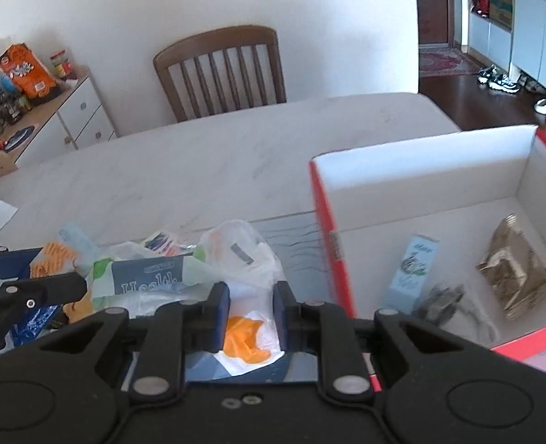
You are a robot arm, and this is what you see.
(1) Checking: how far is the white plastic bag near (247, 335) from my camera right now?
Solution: 0.140 m.
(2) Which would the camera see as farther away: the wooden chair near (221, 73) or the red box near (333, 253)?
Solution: The wooden chair.
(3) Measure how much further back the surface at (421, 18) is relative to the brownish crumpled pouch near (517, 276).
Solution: 2.122 m.
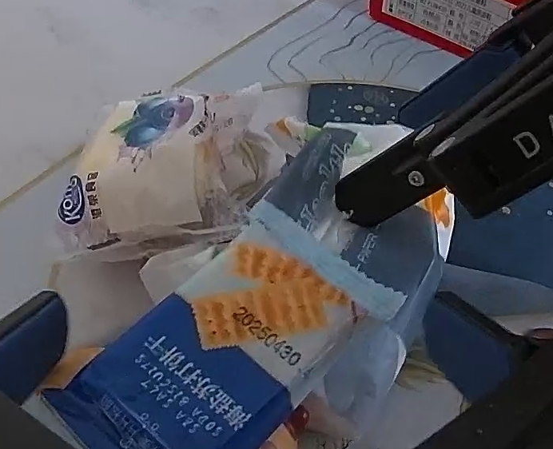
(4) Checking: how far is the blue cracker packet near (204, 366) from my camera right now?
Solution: 0.136 m.
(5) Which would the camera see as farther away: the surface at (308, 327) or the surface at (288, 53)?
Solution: The surface at (288, 53).
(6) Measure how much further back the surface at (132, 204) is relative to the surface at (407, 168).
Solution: 0.043 m.
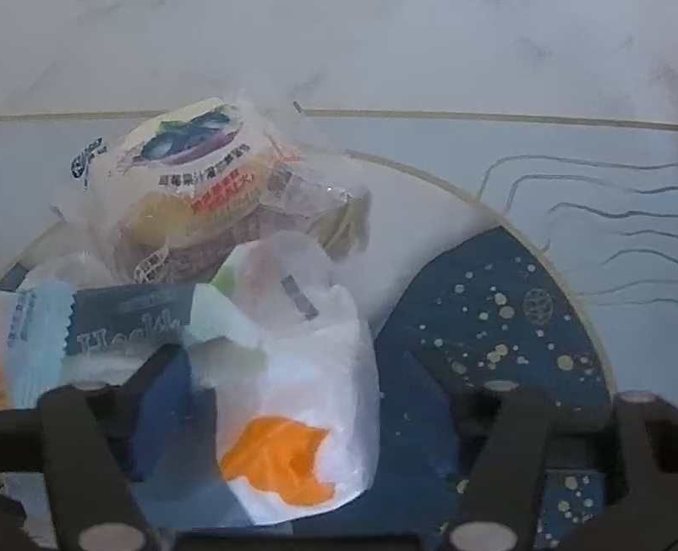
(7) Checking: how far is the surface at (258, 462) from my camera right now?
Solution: 0.139 m.
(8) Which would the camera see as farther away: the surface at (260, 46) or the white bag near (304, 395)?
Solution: The surface at (260, 46).
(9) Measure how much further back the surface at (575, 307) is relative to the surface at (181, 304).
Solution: 0.057 m.
